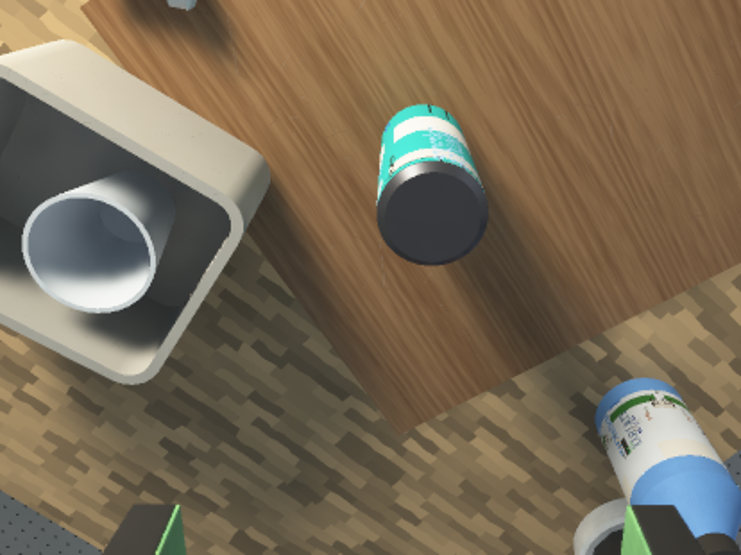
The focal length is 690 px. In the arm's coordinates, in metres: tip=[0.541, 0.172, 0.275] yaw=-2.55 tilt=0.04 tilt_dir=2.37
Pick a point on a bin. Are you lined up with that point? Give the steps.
Bin: at (49, 154)
Going straight down, the gripper lands at: (398, 188)
Offset right in the picture ~ -0.225 m
Offset up in the picture ~ -0.020 m, ignoring height (the point only appears above the landing spot because of the viewpoint)
Picture right, in the arm's axes = (cos(yaw), sin(yaw)) = (cos(-2.55), sin(-2.55)) = (-0.830, -0.558)
Picture up, in the arm's axes = (-sin(yaw), cos(yaw)) = (0.558, -0.830)
Move = offset right * picture right + offset up * picture up = -0.225 * (-0.830, -0.558) + (-0.020) * (0.558, -0.830) = (0.176, 0.142) m
Target = tip + move = (0.541, 0.172) + (0.176, 0.142) = (0.717, 0.314) m
Distance to move = sqrt(0.176**2 + 0.142**2) = 0.226 m
Lined up (within 0.02 m)? 0.226 >= 0.02, so no
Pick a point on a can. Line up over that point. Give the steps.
Can: at (428, 188)
Going straight down, the gripper lands at: (398, 188)
Offset right in the picture ~ 0.014 m
Offset up in the picture ~ 0.000 m
Picture right, in the arm's axes = (cos(yaw), sin(yaw)) = (cos(-2.55), sin(-2.55)) = (-0.830, -0.558)
Picture up, in the arm's axes = (-sin(yaw), cos(yaw)) = (0.558, -0.830)
Move = offset right * picture right + offset up * picture up = 0.014 * (-0.830, -0.558) + 0.000 * (0.558, -0.830) = (-0.012, -0.008) m
Target = tip + move = (0.541, 0.172) + (-0.012, -0.008) = (0.529, 0.164) m
Distance to move = sqrt((-0.012)**2 + (-0.008)**2) = 0.014 m
Already lined up (within 0.02 m)? 0.014 < 0.02, so yes
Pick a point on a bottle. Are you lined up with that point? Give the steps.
Bottle: at (673, 466)
Going straight down, the gripper lands at: (398, 188)
Offset right in the picture ~ 0.169 m
Offset up in the picture ~ -0.197 m
Picture right, in the arm's axes = (cos(yaw), sin(yaw)) = (cos(-2.55), sin(-2.55)) = (-0.830, -0.558)
Picture up, in the arm's axes = (-sin(yaw), cos(yaw)) = (0.558, -0.830)
Move = offset right * picture right + offset up * picture up = 0.169 * (-0.830, -0.558) + (-0.197) * (0.558, -0.830) = (-0.250, 0.069) m
Target = tip + move = (0.541, 0.172) + (-0.250, 0.069) = (0.291, 0.241) m
Distance to move = sqrt((-0.250)**2 + 0.069**2) = 0.259 m
Lined up (within 0.02 m)? 0.259 >= 0.02, so no
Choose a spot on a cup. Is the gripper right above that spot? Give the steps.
Cup: at (99, 240)
Going straight down, the gripper lands at: (398, 188)
Offset right in the picture ~ -0.194 m
Offset up in the picture ~ -0.072 m
Picture right, in the arm's axes = (cos(yaw), sin(yaw)) = (cos(-2.55), sin(-2.55)) = (-0.830, -0.558)
Picture up, in the arm's axes = (-sin(yaw), cos(yaw)) = (0.558, -0.830)
Move = offset right * picture right + offset up * picture up = -0.194 * (-0.830, -0.558) + (-0.072) * (0.558, -0.830) = (0.121, 0.168) m
Target = tip + move = (0.541, 0.172) + (0.121, 0.168) = (0.662, 0.340) m
Distance to move = sqrt(0.121**2 + 0.168**2) = 0.207 m
Lined up (within 0.02 m)? 0.207 >= 0.02, so no
